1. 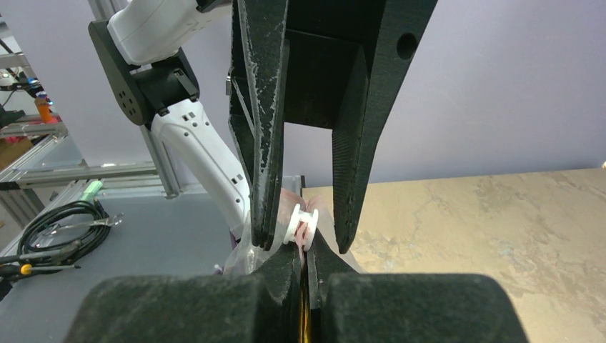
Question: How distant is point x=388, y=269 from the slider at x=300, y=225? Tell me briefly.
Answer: They're about 45.3 cm apart.

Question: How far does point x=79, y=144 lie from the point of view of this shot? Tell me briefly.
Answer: The camera is 79.5 cm from point x=79, y=144.

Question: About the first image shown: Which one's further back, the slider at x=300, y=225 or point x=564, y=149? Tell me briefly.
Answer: Point x=564, y=149, by depth.

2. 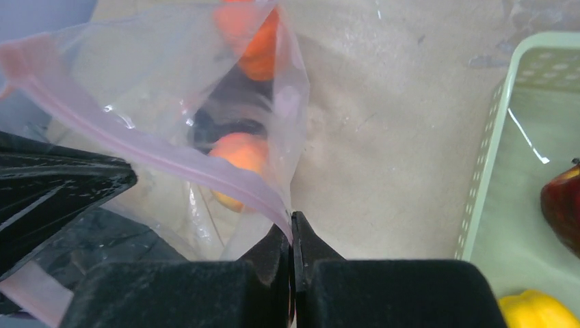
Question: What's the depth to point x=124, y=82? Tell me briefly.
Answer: Point x=124, y=82 sits about 56.2 cm away.

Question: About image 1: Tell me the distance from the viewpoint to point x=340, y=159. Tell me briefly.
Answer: The depth is 12.4 cm.

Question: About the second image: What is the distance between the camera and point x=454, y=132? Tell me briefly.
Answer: Somewhere near 29.1 cm.

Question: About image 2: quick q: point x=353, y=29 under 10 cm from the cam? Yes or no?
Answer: no

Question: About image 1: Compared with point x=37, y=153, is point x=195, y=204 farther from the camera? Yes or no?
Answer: no

